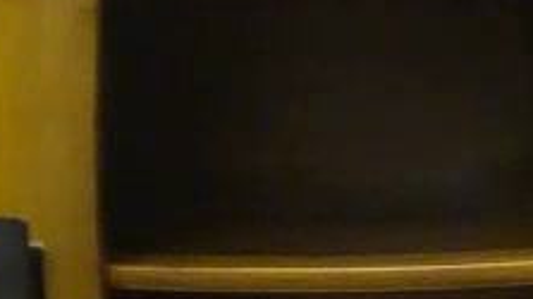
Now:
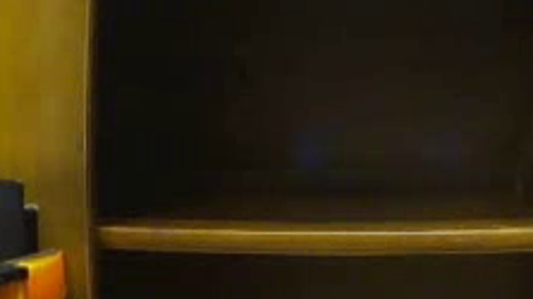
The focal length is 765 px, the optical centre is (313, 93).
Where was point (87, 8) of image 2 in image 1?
[91, 32]
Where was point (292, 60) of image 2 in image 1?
[297, 83]
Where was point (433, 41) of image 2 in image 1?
[442, 61]
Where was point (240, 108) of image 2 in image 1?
[243, 133]
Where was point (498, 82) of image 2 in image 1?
[509, 102]
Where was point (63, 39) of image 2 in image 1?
[67, 65]
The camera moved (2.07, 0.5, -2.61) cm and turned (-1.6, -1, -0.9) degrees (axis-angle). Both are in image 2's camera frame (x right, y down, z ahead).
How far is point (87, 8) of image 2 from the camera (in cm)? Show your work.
Same point in image 1: (91, 32)
Lens distortion: too large to triangulate
Depth by eye ≈ 46.2 cm
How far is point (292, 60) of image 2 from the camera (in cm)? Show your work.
Same point in image 1: (297, 83)
Lens distortion: small
With the camera's turn undone = (297, 83) rotated by (1.6, 1, 0.9) degrees = (311, 61)
Disparity in x = 311 - 292 = 19 px
Pixels from centre = 311 - 313 = -2 px
Depth = (focal length × move right - pixels from centre × move ahead) / disparity = (765 × 2.07 - (-2) × (-2.61)) / 19 = (1583.55 - 5.22) / 19 = 1578.33 / 19 = 83.1 cm
